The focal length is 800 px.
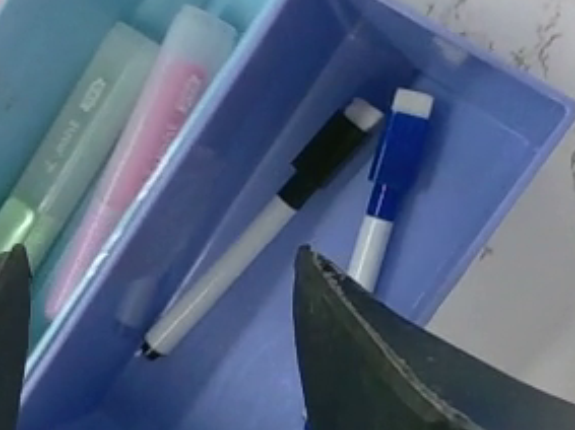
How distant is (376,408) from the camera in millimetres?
94

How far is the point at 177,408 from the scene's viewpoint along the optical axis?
273 mm

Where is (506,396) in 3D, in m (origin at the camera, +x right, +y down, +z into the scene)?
(0.022, 0.019, 0.087)

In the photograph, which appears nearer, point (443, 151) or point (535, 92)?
point (535, 92)

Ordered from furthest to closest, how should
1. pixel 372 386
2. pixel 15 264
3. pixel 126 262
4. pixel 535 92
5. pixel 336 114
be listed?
pixel 336 114
pixel 126 262
pixel 535 92
pixel 15 264
pixel 372 386

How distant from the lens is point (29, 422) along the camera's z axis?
226 mm

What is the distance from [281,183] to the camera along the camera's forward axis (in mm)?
268

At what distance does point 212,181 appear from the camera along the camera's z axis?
23.7cm

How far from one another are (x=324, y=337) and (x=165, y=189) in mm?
95

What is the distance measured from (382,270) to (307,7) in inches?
3.52

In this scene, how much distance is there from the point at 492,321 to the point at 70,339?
0.128 metres

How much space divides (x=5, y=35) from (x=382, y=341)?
17.4cm

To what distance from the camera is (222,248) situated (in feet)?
0.885

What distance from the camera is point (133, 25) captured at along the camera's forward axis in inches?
11.04

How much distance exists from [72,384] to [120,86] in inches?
4.01

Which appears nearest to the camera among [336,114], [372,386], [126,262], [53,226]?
[372,386]

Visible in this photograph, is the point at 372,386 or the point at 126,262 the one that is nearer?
the point at 372,386

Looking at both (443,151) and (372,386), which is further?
(443,151)

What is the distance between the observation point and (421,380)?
0.298 ft

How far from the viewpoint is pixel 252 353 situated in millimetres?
268

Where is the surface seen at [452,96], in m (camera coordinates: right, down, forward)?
(0.050, -0.037, 0.255)

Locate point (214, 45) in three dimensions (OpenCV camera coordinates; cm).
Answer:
(-2.4, -5.7, 26.1)
